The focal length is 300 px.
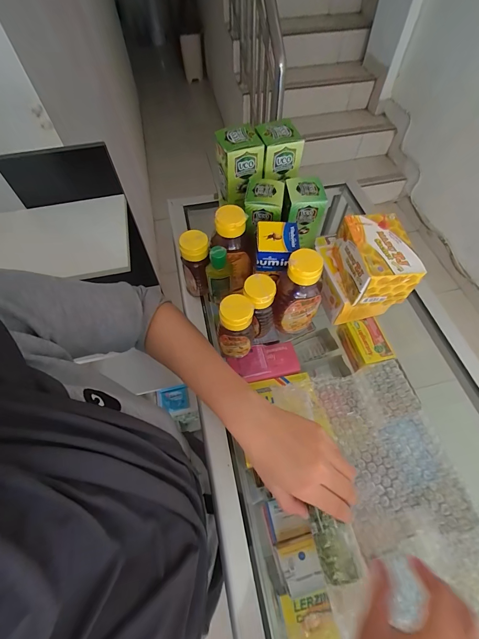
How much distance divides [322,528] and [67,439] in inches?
9.75

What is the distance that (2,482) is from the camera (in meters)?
0.16

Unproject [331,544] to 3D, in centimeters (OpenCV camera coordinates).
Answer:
(8.8, 21.3, 28.7)

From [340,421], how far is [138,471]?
24.7cm

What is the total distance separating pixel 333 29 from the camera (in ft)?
5.99

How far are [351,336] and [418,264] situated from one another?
0.29m

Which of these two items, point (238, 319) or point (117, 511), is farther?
point (238, 319)

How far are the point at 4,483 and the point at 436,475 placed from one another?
1.337 ft

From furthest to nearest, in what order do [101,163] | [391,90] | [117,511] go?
[391,90], [101,163], [117,511]

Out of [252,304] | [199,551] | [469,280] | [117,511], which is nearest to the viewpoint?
[117,511]

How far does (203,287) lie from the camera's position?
1.510ft

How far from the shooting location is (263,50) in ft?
4.83

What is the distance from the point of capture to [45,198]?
1.595 feet

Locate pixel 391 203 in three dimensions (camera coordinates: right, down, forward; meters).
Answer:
(1.027, -0.779, 2.042)

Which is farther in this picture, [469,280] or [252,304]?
[469,280]

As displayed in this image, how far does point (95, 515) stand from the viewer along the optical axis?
0.21m

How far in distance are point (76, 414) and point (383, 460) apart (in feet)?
1.08

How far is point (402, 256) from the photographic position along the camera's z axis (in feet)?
1.19

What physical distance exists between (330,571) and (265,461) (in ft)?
0.37

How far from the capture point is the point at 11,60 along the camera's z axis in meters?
0.54

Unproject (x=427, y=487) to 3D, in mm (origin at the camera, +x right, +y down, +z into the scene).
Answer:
(211, 189, 341)

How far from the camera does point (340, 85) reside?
73.33 inches
